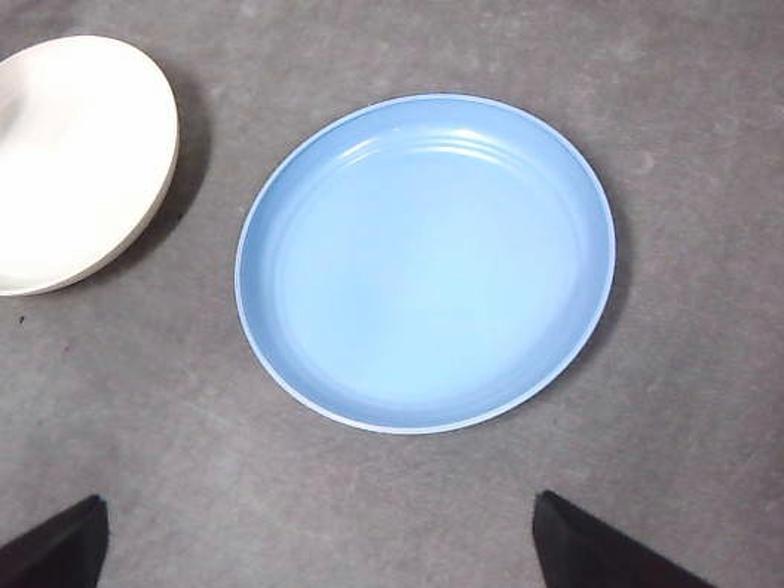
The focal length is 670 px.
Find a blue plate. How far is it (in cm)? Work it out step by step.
Location: (428, 260)
Opposite edges: (235, 264), (613, 264)
Span in the image = 613 − 235 = 378 px
Real span ≈ 19.9 cm
Distance from the camera = focal length × real span / span in the image = 670 × 19.9 / 378 = 35.3 cm
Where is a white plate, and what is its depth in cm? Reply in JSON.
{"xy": [43, 165], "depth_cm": 47.2}
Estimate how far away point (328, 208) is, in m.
0.401
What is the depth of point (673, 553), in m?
0.300
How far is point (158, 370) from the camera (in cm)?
39.9
